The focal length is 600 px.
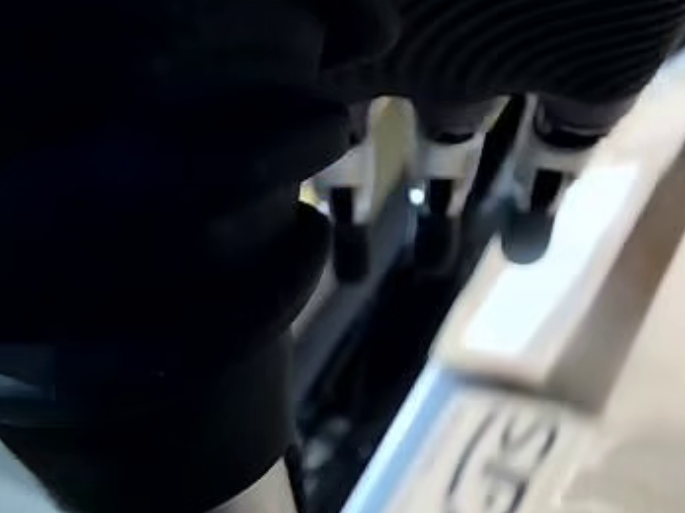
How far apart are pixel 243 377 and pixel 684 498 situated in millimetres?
146

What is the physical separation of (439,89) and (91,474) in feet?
0.233

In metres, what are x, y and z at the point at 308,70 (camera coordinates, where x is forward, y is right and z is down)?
(0.056, -0.003, -0.017)

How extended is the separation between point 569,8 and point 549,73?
0.037 ft

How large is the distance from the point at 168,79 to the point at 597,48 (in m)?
0.057

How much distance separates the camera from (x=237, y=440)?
85 mm

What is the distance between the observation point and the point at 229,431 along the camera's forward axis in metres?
0.084

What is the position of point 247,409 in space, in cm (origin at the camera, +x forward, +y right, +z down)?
(8.3, -1.3, 2.2)

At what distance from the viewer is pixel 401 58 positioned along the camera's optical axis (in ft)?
0.260

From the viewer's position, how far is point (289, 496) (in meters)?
0.104

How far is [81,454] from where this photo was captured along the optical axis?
0.255ft

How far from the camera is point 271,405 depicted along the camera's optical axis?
0.087 meters

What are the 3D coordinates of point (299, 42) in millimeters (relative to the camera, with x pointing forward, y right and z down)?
(54, -4, -18)

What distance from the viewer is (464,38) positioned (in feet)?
0.251

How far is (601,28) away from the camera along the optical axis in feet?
0.251

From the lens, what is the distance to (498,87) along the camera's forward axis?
0.281 ft
